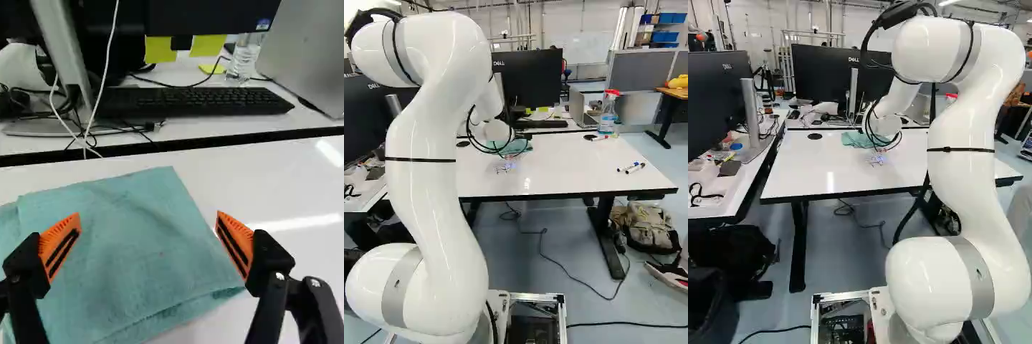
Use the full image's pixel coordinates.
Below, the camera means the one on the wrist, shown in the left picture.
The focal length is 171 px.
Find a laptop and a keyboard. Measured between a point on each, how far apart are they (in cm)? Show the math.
Laptop: pixel (320, 57), depth ~ 37.0 cm
Keyboard: pixel (191, 102), depth ~ 37.5 cm
Difference in the image plane ~ 31.4 cm
Depth difference = 37.5 - 37.0 = 0.5 cm
Total distance = sqrt(difference in the image plane**2 + depth difference**2) = sqrt(31.4**2 + 0.5**2) = 31.4 cm
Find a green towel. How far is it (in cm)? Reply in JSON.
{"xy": [126, 208], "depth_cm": 22.2}
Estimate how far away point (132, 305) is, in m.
0.160
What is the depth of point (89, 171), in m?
0.291
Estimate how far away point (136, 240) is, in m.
0.196
